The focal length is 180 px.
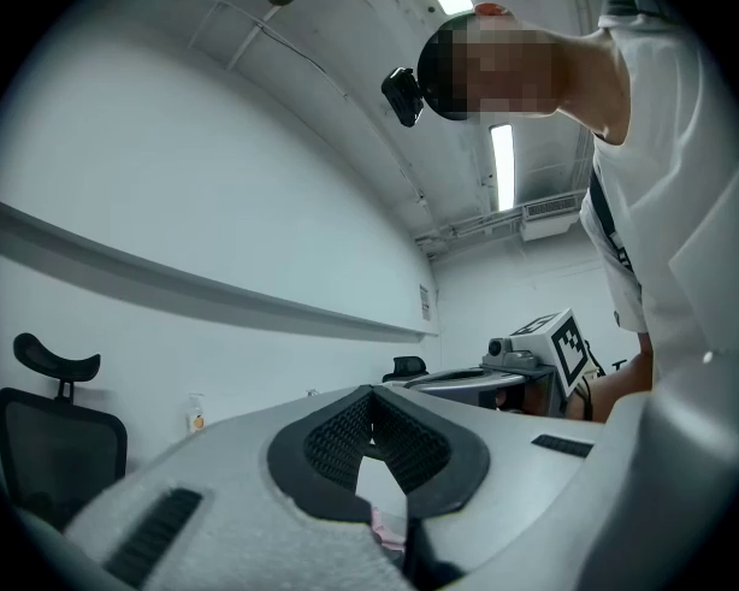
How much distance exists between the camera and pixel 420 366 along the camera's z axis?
60.56 inches

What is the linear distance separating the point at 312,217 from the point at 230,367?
1017 mm

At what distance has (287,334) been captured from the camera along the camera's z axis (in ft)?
3.284

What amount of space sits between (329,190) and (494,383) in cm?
159.0

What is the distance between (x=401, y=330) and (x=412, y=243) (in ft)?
4.430

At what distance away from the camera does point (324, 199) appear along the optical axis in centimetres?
128.4

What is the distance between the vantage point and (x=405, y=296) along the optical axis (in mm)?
2068

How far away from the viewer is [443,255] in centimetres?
321.6

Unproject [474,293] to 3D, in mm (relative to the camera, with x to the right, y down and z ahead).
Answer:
(1729, -45, 2761)

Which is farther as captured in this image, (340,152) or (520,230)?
(520,230)

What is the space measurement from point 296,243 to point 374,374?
1265mm

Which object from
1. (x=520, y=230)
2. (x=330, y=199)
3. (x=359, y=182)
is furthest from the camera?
(x=520, y=230)

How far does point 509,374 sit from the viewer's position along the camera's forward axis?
0.129 meters

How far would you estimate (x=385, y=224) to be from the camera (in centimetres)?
206.8

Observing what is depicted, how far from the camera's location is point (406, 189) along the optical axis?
6.606 feet

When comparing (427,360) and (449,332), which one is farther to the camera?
(449,332)

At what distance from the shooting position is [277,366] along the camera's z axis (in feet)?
2.972

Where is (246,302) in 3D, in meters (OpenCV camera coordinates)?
(-0.641, 0.035, 0.842)

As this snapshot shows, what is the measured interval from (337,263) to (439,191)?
185.3cm

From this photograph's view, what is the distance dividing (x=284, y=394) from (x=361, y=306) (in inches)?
31.43

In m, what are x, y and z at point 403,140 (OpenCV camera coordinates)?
(0.358, -1.615, 1.555)

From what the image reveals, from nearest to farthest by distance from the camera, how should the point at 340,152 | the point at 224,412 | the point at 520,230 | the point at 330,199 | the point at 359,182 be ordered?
the point at 224,412 → the point at 330,199 → the point at 340,152 → the point at 359,182 → the point at 520,230

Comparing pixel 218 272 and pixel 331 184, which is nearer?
pixel 218 272
